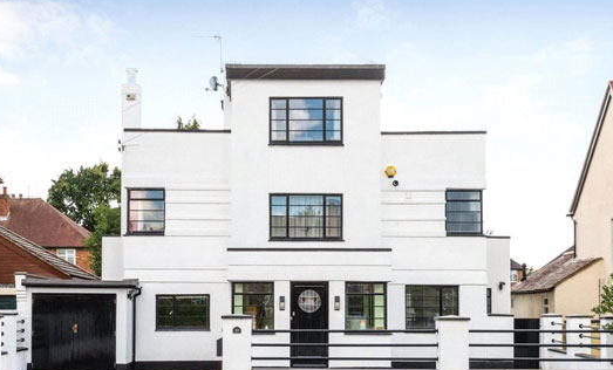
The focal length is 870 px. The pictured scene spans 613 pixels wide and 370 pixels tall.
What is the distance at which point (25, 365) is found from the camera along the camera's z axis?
20.5 metres

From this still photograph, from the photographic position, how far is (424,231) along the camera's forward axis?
23.3m

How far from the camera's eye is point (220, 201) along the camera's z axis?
23258 mm

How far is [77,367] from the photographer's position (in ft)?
68.7

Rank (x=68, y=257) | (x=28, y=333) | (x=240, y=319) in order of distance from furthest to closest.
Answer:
(x=68, y=257), (x=28, y=333), (x=240, y=319)

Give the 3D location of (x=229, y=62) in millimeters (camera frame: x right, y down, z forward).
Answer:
(-2028, -3210, 22852)

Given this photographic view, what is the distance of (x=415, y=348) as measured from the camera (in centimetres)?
2241

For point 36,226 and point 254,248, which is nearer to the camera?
point 254,248

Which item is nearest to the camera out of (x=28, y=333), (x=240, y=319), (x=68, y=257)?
(x=240, y=319)

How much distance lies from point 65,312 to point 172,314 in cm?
296

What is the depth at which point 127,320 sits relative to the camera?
21423 millimetres

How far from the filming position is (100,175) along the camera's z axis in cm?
6413

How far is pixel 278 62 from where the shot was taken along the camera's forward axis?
22738mm

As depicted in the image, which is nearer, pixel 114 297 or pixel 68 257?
pixel 114 297

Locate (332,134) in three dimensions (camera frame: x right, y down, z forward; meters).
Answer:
(0.68, -1.34, 22.92)

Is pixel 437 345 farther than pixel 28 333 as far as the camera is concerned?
No

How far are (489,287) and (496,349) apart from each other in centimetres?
216

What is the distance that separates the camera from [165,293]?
74.6ft

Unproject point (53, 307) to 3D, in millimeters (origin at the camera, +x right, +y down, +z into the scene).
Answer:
(-6131, 2966, 21007)

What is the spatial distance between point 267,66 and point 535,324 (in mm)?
10165

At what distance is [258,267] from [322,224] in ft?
6.96

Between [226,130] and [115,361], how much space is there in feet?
21.6

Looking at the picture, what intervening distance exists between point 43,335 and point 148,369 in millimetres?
2868
